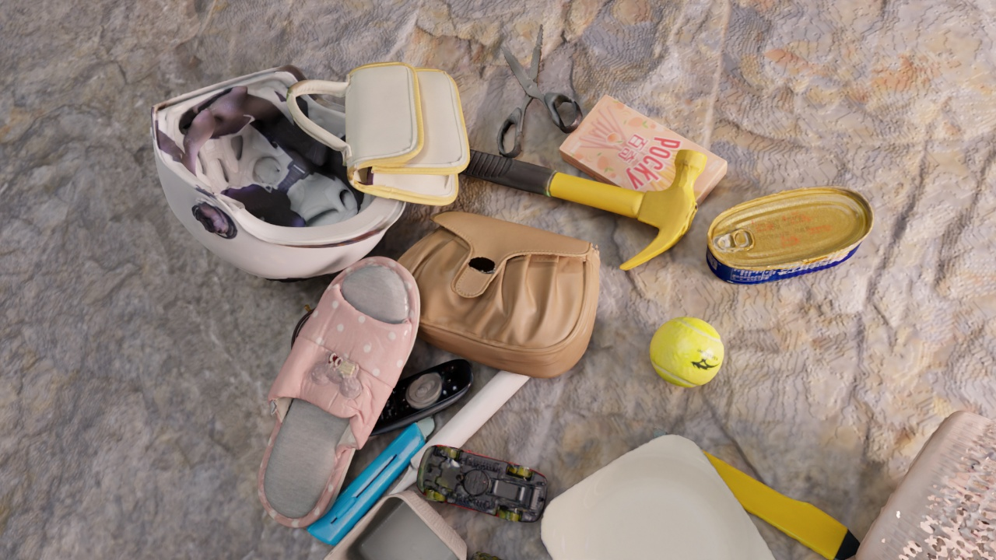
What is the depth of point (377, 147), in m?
0.694
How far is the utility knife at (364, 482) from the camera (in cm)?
69.6
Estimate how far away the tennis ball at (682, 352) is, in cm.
65.3
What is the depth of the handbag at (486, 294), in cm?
69.3
